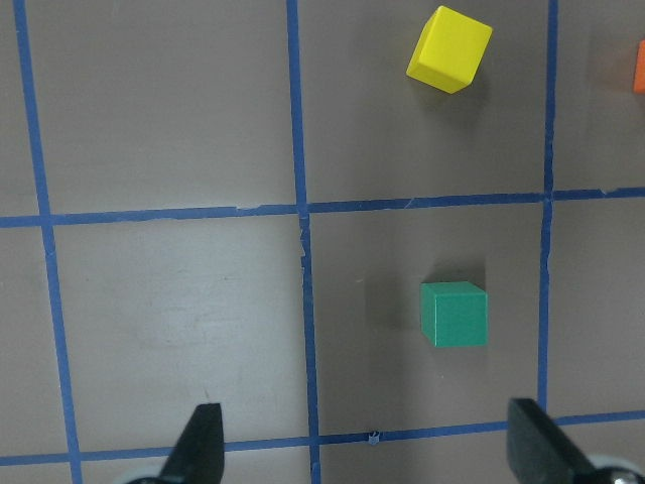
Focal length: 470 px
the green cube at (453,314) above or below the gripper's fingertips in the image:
above
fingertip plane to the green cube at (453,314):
25.4 cm
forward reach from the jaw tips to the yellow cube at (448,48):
25.0 cm
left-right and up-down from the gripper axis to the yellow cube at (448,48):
right by 8.8 cm / up by 19.2 cm
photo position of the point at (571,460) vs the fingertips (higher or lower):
lower
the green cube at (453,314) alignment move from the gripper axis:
right by 9.9 cm / down by 3.4 cm
